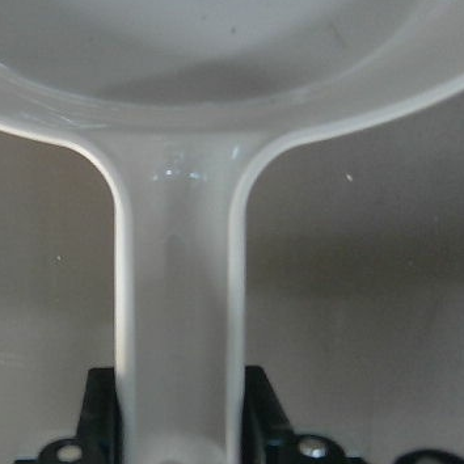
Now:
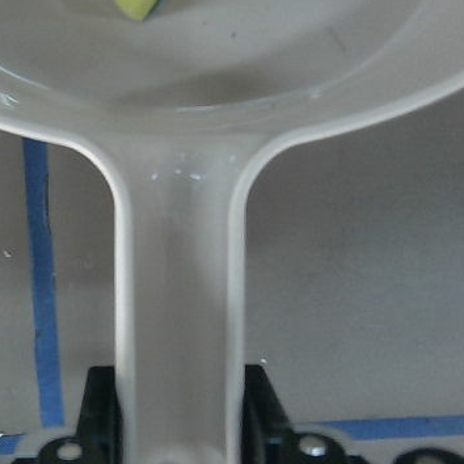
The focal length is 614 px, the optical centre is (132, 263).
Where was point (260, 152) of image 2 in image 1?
moved
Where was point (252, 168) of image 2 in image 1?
moved
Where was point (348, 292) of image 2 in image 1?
out of view
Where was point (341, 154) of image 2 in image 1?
out of view
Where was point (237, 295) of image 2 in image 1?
moved
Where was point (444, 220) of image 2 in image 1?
out of view
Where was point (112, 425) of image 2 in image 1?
on the gripper
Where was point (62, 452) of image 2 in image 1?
on the gripper
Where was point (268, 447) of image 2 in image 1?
on the gripper
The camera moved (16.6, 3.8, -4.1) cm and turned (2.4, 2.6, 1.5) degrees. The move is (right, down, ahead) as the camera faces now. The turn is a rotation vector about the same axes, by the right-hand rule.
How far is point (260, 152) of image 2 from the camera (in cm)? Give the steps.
Same point in image 1: it moved, so can't triangulate
Depth ~ 13.8 cm
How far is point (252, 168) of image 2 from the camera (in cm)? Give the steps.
Same point in image 1: it moved, so can't triangulate
Depth ~ 13.8 cm
